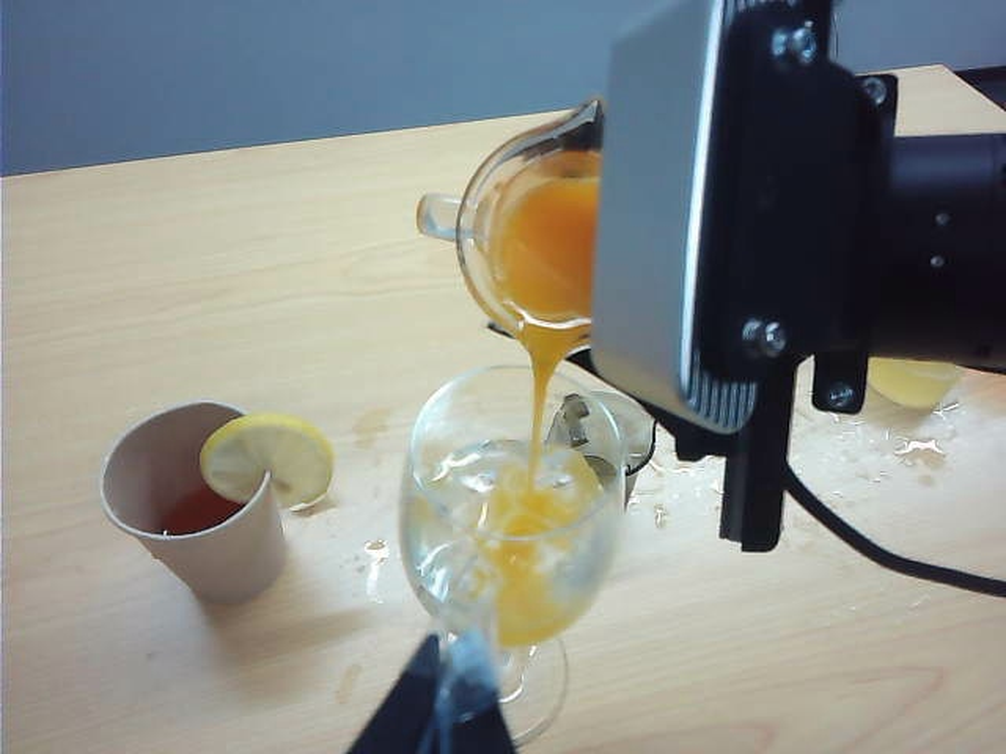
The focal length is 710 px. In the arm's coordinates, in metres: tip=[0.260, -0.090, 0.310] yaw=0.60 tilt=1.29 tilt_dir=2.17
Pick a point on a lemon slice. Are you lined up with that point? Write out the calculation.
Lemon slice: at (285, 446)
Where the gripper would land if lowered straight down: below the picture
Gap right in the picture ~ -0.098 m
Gap up in the picture ~ 0.166 m
Picture right, in the arm's axes = (cos(yaw), sin(yaw)) = (cos(0.60), sin(0.60)) = (0.825, 0.565)
Picture up, in the arm's axes = (-sin(yaw), cos(yaw)) = (-0.565, 0.825)
Move = gap right * picture right + gap up * picture up = -0.098 * (0.825, 0.565) + 0.166 * (-0.565, 0.825) = (-0.175, 0.082) m
New position = tip + move = (0.260, -0.090) + (-0.175, 0.082) = (0.085, -0.008) m
Length of the move = sqrt((-0.175)**2 + 0.082**2) = 0.193 m
Lined up (within 0.02 m)? 0.193 >= 0.02, so no
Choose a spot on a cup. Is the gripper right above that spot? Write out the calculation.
Cup: at (231, 558)
Where the gripper would land if lowered straight down: below the picture
Gap right in the picture ~ -0.126 m
Gap up in the picture ~ 0.137 m
Picture right, in the arm's axes = (cos(yaw), sin(yaw)) = (cos(0.60), sin(0.60)) = (0.825, 0.565)
Picture up, in the arm's axes = (-sin(yaw), cos(yaw)) = (-0.565, 0.825)
Move = gap right * picture right + gap up * picture up = -0.126 * (0.825, 0.565) + 0.137 * (-0.565, 0.825) = (-0.181, 0.042) m
New position = tip + move = (0.260, -0.090) + (-0.181, 0.042) = (0.079, -0.048) m
Length of the move = sqrt((-0.181)**2 + 0.042**2) = 0.186 m
Lined up (within 0.02 m)? 0.186 >= 0.02, so no
